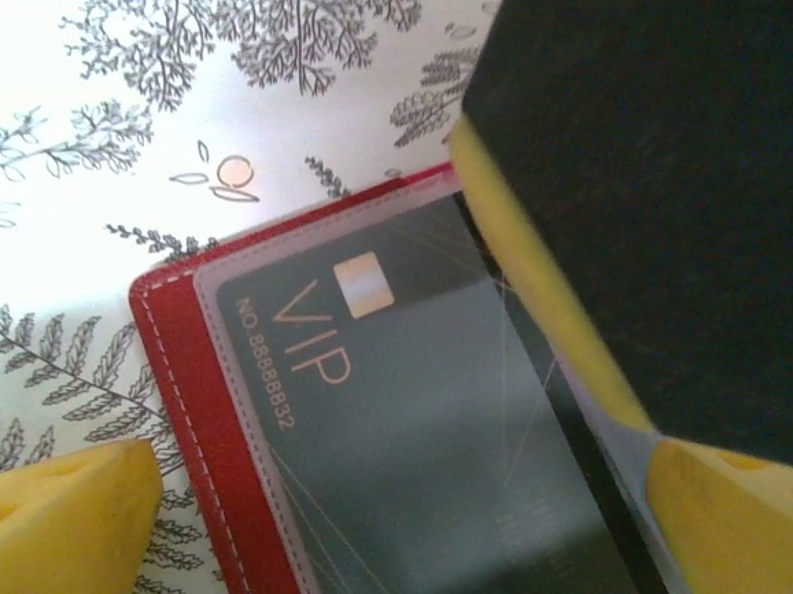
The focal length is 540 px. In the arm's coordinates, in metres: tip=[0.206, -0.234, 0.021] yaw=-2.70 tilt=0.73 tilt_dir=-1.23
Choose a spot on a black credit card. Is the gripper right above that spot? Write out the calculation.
Black credit card: pixel (382, 402)
Spot straight below the gripper: (422, 460)
Gap right in the picture ~ -0.007 m
Gap up in the picture ~ 0.010 m
Picture right, in the arm's axes = (cos(yaw), sin(yaw)) = (cos(-2.70), sin(-2.70)) = (-0.904, -0.427)
Picture up, in the arm's axes = (-sin(yaw), cos(yaw)) = (0.427, -0.904)
Move = gap right * picture right + gap up * picture up = -0.007 * (-0.904, -0.427) + 0.010 * (0.427, -0.904) = (0.011, -0.006) m
Target = tip + move = (0.206, -0.234) + (0.011, -0.006) = (0.217, -0.240) m
Length of the move = sqrt(0.011**2 + (-0.006)**2) = 0.013 m
Lined up (within 0.02 m)? 0.013 < 0.02, so yes
